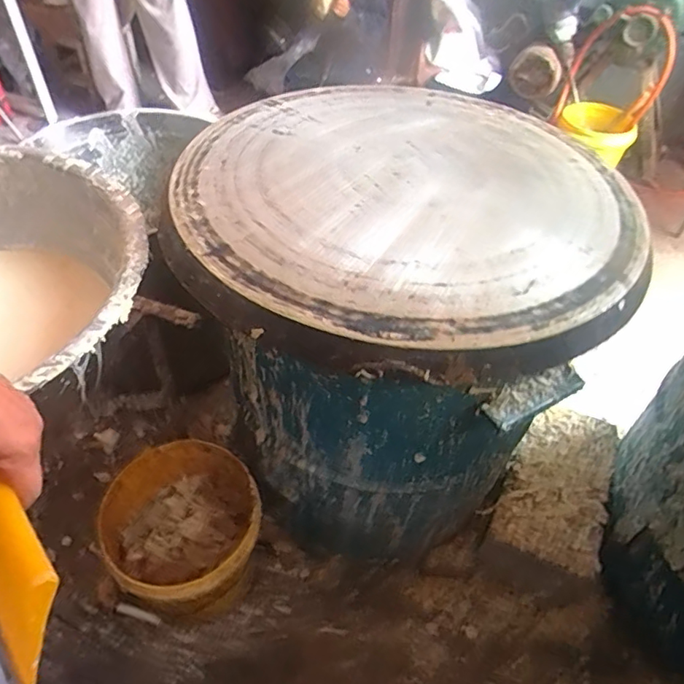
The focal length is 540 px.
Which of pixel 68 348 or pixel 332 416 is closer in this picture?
pixel 68 348

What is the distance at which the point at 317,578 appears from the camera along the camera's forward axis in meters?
1.067

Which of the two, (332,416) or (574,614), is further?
(574,614)

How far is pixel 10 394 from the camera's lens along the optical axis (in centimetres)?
35.7

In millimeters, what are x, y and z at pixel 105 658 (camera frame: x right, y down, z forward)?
(-426, 569, 964)

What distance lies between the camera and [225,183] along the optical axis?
27.71 inches

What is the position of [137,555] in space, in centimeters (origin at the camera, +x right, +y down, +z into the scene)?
(-35.5, 37.0, 93.0)

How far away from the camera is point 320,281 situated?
0.580 metres

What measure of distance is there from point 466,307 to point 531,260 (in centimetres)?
11.5

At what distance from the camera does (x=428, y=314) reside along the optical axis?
55.4 centimetres

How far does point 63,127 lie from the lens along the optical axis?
1208 millimetres

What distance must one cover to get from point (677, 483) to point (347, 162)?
805mm

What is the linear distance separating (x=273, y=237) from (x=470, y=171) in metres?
0.315

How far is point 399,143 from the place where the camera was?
29.86 inches

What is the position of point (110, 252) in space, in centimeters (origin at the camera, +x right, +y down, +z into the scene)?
(-35.1, -13.5, 81.2)

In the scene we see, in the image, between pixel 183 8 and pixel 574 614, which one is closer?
pixel 574 614

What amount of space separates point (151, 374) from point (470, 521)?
2.521ft

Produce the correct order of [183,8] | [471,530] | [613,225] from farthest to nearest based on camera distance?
[183,8]
[471,530]
[613,225]

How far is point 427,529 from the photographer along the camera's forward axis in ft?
3.224

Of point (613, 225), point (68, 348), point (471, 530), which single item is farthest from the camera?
point (471, 530)

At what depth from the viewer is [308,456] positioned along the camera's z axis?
2.677 ft

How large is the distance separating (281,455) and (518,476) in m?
0.484

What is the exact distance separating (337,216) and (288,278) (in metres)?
0.122
